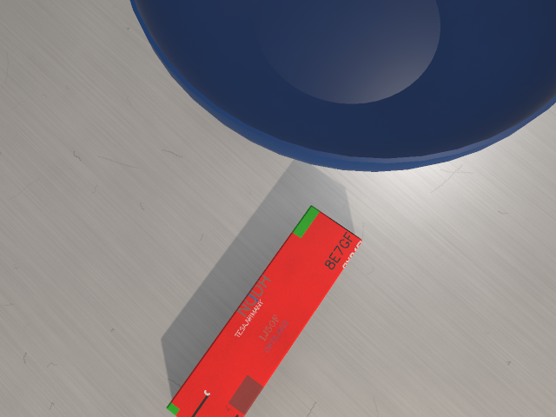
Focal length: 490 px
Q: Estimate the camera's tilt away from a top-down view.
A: 14 degrees
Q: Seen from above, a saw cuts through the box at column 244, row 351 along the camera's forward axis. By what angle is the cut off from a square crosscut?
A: 55 degrees
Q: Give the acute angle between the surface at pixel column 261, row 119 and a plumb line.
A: 48 degrees
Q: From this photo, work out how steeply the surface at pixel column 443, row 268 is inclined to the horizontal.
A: 0 degrees
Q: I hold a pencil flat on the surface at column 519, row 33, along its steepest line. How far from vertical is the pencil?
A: 48 degrees
